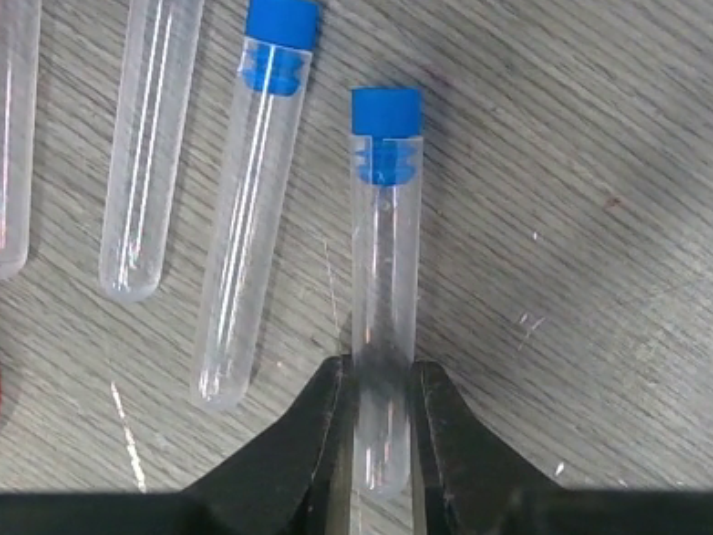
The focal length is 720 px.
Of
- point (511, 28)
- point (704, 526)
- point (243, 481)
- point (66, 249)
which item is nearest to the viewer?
point (704, 526)

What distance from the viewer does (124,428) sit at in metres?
0.168

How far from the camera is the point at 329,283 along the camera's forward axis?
149mm

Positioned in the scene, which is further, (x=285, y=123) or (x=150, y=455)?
(x=150, y=455)

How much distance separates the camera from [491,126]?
13.5 centimetres

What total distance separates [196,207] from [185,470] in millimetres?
63

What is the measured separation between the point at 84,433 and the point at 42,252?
1.73 inches

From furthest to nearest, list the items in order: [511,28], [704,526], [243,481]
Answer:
[511,28]
[243,481]
[704,526]

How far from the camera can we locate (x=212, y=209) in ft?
0.493

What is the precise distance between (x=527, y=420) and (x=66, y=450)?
0.358 feet

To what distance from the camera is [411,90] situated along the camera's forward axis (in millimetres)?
129

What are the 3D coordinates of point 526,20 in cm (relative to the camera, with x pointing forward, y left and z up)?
(12.9, -3.1, 4.4)

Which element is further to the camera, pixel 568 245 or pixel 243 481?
pixel 568 245

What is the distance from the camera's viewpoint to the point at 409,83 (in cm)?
13.6

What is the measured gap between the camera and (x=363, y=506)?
16.1 centimetres

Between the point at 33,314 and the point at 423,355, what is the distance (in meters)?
0.089

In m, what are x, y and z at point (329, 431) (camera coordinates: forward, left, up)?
(0.101, 0.004, -0.023)

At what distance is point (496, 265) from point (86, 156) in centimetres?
8.8

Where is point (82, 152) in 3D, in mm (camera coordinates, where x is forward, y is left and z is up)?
(153, 57, 24)

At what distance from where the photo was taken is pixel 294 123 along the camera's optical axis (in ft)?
0.465

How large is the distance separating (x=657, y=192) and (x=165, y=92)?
0.319ft

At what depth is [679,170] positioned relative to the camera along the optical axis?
5.11 inches

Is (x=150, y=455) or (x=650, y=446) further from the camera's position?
(x=150, y=455)
